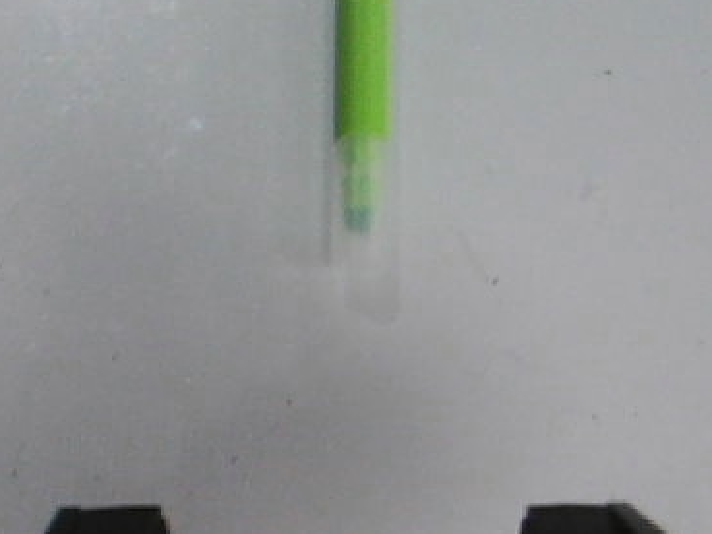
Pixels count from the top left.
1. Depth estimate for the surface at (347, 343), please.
approximately 27.5 centimetres
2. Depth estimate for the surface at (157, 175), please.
approximately 28.3 centimetres
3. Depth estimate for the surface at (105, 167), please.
approximately 28.3 centimetres
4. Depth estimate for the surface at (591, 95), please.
approximately 29.4 centimetres
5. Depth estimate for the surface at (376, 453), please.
approximately 26.9 centimetres
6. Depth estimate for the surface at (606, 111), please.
approximately 29.4 centimetres
